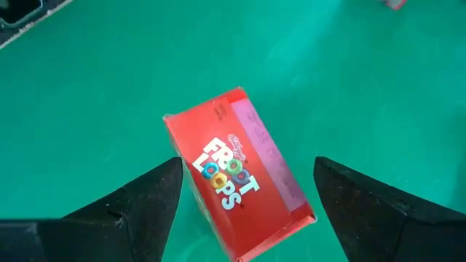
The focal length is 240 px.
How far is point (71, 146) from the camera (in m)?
0.215
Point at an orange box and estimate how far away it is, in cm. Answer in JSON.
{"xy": [255, 206], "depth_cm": 10.0}
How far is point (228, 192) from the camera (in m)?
0.101
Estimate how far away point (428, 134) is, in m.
0.265
